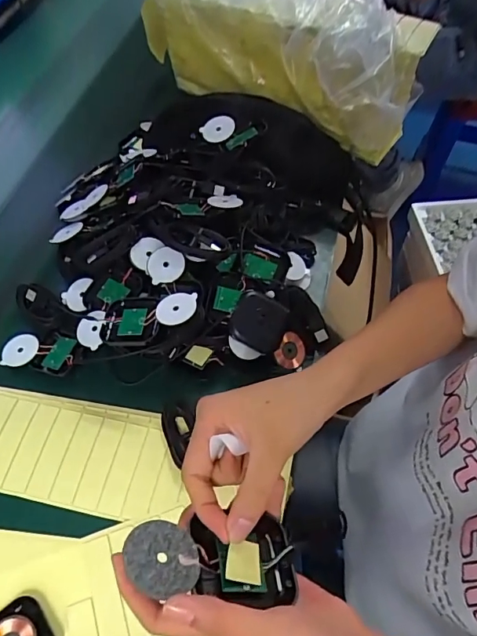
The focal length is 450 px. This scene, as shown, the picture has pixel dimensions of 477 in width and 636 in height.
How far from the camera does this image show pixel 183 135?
65.5 centimetres

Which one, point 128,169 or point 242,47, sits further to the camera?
point 242,47

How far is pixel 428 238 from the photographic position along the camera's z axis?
40.55 inches

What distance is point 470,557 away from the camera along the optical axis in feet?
0.966

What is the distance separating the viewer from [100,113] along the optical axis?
34.56 inches

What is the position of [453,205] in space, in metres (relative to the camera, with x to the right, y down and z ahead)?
(0.500, -0.261, 1.095)

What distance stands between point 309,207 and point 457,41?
907mm

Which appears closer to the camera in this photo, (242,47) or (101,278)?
(101,278)

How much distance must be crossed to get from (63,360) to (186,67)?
20.01 inches

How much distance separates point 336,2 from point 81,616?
758 millimetres

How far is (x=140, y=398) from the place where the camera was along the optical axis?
0.474 m

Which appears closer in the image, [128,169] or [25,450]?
[25,450]

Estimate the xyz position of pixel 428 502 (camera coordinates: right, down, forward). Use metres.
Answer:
(0.153, 0.149, 0.362)

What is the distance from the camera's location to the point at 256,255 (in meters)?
0.519

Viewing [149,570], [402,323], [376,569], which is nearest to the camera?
[149,570]

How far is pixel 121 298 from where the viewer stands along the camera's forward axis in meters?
0.482

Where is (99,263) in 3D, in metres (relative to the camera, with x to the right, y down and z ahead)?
(-0.157, -0.060, 0.509)

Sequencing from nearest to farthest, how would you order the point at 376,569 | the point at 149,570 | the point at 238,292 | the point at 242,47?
1. the point at 149,570
2. the point at 376,569
3. the point at 238,292
4. the point at 242,47

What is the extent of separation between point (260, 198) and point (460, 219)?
68.4 centimetres

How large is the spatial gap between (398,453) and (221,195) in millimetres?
350

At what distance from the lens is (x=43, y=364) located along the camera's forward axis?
0.483 meters

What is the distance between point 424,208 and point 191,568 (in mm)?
1032

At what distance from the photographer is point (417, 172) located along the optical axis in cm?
149.3
